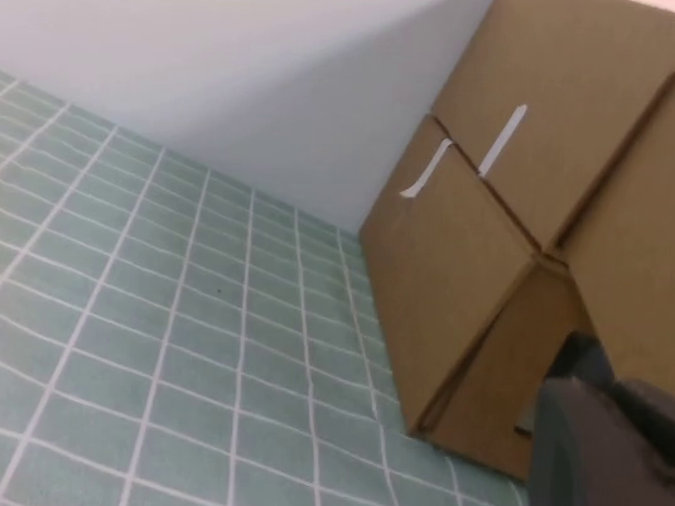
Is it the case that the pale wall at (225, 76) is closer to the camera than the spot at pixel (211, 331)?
No.
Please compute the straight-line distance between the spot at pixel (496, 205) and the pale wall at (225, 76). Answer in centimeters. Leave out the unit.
27.5
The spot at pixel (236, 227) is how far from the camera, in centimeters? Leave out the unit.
57.6
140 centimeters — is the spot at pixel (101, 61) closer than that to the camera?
Yes.
